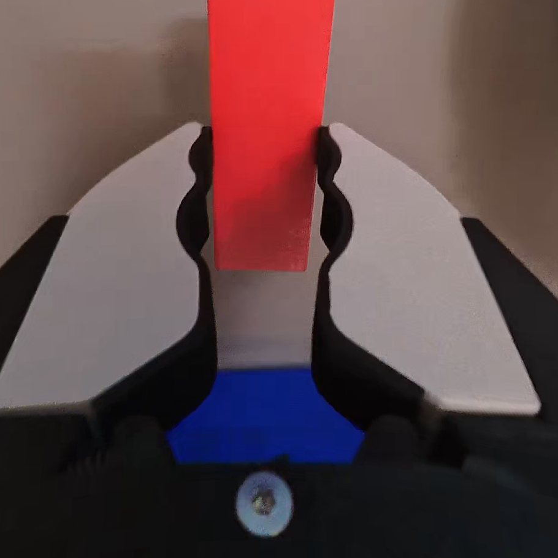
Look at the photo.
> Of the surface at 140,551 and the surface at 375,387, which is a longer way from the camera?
The surface at 375,387.
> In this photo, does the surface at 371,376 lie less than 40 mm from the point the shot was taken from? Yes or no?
No.
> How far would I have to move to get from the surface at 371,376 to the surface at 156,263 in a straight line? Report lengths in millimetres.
39 mm.
